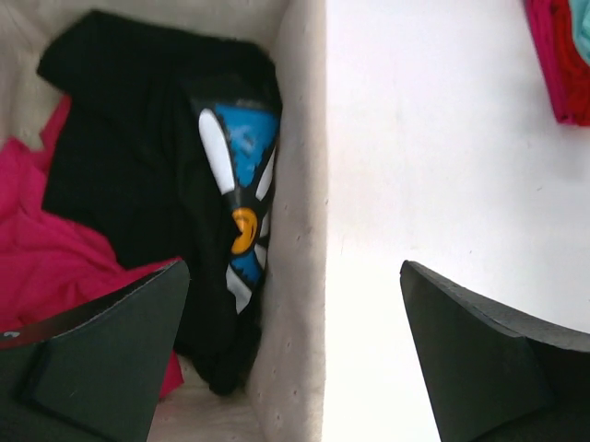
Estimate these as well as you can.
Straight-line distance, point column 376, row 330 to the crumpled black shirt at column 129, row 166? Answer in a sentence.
In the real scene, point column 376, row 330 and the crumpled black shirt at column 129, row 166 are separated by 305 mm, point to point.

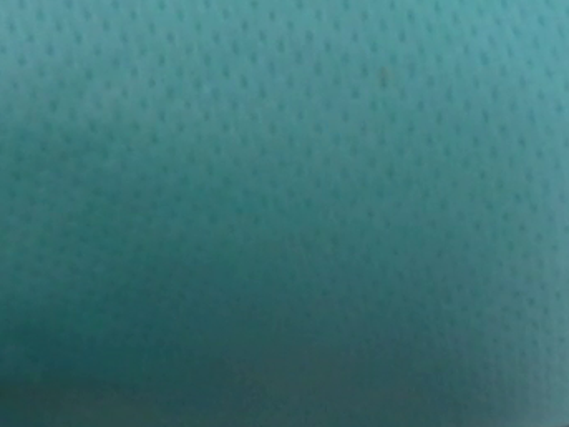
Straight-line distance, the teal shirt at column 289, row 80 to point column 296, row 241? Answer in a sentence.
In the real scene, the teal shirt at column 289, row 80 and point column 296, row 241 are separated by 14 mm, point to point.

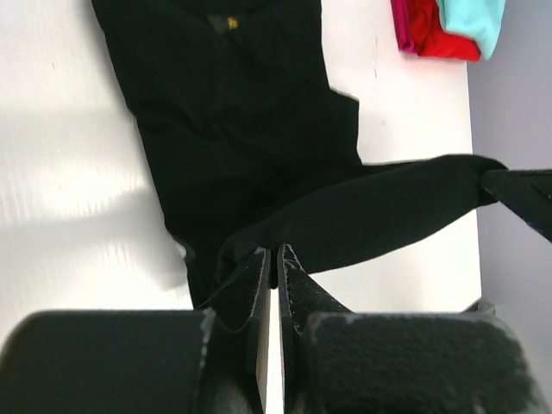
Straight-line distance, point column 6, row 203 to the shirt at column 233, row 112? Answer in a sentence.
In the real scene, point column 6, row 203 and the shirt at column 233, row 112 are separated by 184 mm, point to point.

